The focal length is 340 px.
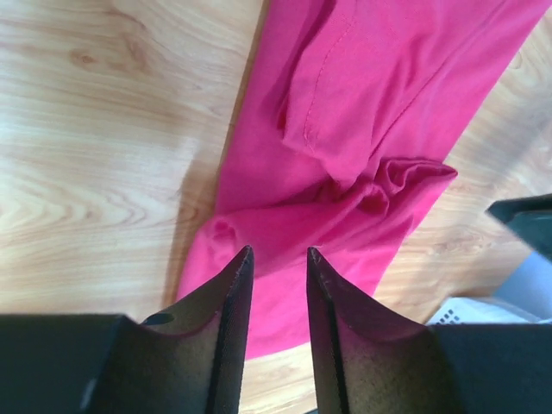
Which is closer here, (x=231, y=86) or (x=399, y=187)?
(x=231, y=86)

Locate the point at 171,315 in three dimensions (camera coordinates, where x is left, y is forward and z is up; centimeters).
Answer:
(2.5, 7.6, -2.4)

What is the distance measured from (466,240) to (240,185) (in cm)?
37.9

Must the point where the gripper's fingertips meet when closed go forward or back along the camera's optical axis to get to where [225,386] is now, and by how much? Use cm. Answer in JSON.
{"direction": "back", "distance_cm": 7.4}

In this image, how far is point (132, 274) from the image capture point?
0.201 m

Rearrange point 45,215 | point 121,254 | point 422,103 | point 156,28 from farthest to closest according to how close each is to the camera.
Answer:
point 422,103 > point 121,254 > point 45,215 > point 156,28

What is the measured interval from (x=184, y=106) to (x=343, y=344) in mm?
133

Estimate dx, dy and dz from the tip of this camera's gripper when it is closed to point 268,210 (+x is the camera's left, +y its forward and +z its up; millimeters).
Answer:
(7, 55, 20)

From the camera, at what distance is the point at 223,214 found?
0.643 ft

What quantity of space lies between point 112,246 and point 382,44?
18.1cm

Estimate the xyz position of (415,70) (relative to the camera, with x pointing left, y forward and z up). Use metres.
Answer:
(-0.080, 0.200, 0.083)

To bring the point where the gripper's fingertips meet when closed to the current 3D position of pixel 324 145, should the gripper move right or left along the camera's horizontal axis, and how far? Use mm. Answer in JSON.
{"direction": "right", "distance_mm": 25}

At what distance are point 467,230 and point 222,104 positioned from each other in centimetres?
39.1

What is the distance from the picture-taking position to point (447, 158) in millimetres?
300

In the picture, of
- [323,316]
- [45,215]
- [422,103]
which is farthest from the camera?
[422,103]

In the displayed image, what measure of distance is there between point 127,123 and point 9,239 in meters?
0.076

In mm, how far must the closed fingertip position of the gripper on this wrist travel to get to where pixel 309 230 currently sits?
61

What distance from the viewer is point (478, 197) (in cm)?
38.7

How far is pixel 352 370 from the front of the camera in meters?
0.055

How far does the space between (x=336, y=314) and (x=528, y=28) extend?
10.17 inches

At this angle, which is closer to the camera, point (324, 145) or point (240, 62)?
point (240, 62)

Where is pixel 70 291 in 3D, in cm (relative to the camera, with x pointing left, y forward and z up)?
(11.8, 18.5, -4.5)

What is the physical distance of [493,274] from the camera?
0.638 metres

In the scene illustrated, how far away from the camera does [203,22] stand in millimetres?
139

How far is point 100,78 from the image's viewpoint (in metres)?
0.133

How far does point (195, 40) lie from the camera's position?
14.2 centimetres

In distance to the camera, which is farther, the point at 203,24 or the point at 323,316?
the point at 203,24
